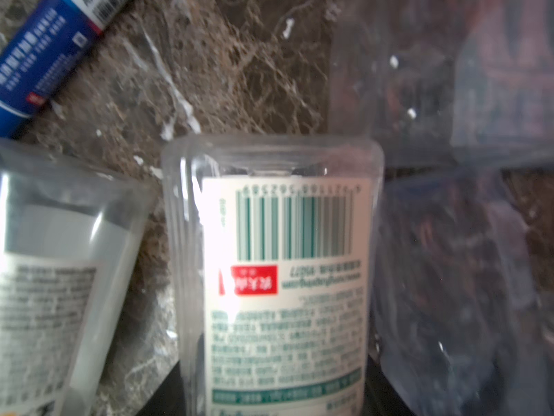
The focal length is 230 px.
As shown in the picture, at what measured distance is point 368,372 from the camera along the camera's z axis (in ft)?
0.223

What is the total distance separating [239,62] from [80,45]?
72mm

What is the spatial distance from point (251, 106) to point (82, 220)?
0.087m

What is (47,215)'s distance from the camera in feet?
0.219

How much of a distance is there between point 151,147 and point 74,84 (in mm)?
47

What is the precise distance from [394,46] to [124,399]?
0.577 feet

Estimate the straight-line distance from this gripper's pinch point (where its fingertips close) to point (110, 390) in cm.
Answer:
9.9

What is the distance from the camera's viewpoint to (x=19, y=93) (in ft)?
0.334

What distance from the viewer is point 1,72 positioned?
0.098 metres

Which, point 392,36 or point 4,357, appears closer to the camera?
point 4,357

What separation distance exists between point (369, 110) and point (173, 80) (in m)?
0.103

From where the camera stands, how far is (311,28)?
0.403 ft

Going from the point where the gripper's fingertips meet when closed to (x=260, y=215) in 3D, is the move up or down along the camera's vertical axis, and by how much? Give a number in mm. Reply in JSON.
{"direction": "up", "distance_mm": 51}

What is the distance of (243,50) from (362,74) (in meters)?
0.063

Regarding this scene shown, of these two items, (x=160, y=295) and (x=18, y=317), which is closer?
(x=18, y=317)

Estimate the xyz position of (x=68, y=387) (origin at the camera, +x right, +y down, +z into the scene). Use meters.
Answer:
(-0.071, 0.057, 0.076)

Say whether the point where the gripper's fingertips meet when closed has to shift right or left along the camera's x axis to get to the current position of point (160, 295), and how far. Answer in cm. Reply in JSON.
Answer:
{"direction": "left", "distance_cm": 5.9}

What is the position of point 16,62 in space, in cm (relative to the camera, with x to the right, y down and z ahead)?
(-11.0, -5.8, 9.8)

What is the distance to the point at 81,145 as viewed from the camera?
11.7cm

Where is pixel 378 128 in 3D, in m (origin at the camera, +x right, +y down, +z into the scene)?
(0.054, -0.039, 0.126)

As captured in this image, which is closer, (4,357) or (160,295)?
(4,357)

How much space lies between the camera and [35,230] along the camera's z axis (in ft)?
0.214

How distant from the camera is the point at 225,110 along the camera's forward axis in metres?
0.121

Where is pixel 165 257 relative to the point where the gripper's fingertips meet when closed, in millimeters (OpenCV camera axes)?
(-56, -29, 28)

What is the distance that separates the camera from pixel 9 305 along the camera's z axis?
6.3 centimetres
